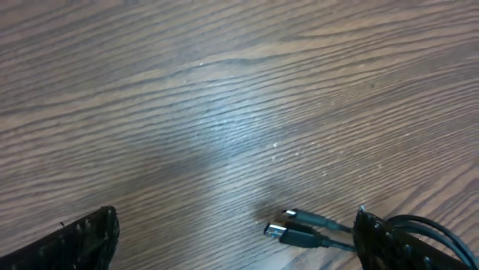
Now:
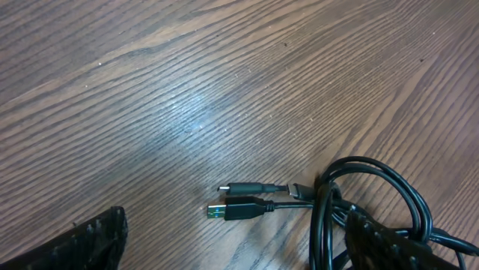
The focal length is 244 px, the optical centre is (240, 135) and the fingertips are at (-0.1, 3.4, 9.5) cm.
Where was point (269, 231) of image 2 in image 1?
[313, 264]
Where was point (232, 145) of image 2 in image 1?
[299, 171]
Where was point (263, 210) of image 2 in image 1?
[319, 244]
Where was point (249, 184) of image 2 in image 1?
[314, 215]
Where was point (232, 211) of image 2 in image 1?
[289, 236]
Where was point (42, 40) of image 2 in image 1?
[159, 32]
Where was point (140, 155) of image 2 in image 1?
[214, 157]
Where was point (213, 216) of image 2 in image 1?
[270, 235]
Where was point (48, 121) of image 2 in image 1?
[145, 105]
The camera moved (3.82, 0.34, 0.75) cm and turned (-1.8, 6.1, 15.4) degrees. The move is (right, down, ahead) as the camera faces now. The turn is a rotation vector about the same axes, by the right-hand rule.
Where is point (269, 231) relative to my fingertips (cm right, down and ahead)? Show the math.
Match in image 1: (313, 264)
Lens distortion: small
With the camera's turn undone = (313, 264) rotated by (1.8, -6.1, -15.4) degrees = (314, 231)
Parallax in x = 314 - 269 = 45 px
Pixels from centre = 314 - 240 = 74 px
Depth = (focal length · move right - pixels from centre · move ahead) / parallax = (244 · 3.82 - 74 · 0.75) / 45 = (932.08 - 55.5) / 45 = 876.58 / 45 = 19.5 cm
Right of the camera = (x - centre x) · depth / focal length = (269 - 240) · 19.5 / 244 = 2.3 cm
Down from the camera = (y - centre y) · depth / focal length = (231 - 135) · 19.5 / 244 = 7.7 cm
From the fingertips = (right, down, depth) - fingertips = (2.3, 7.7, 19.5) - (-0.1, 3.4, 9.5) = (2.4, 4.3, 10.0) cm
Between the fingers? no
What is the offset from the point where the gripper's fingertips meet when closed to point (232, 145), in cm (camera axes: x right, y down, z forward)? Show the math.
Match in image 1: (299, 171)
Lens distortion: small
With the camera's turn undone = (299, 171) rotated by (1.8, -6.1, -15.4) degrees = (278, 150)
Parallax in x = 278 - 232 = 46 px
Pixels from centre = 278 - 240 = 38 px
Depth = (focal length · move right - pixels from centre · move ahead) / parallax = (244 · 3.82 - 38 · 0.75) / 46 = (932.08 - 28.5) / 46 = 903.58 / 46 = 19.6 cm
Right of the camera = (x - centre x) · depth / focal length = (232 - 240) · 19.6 / 244 = -0.6 cm
Down from the camera = (y - centre y) · depth / focal length = (145 - 135) · 19.6 / 244 = 0.8 cm
From the fingertips = (right, down, depth) - fingertips = (-0.6, 0.8, 19.6) - (-0.1, 3.4, 9.5) = (-0.5, -2.6, 10.1) cm
Between the fingers? no
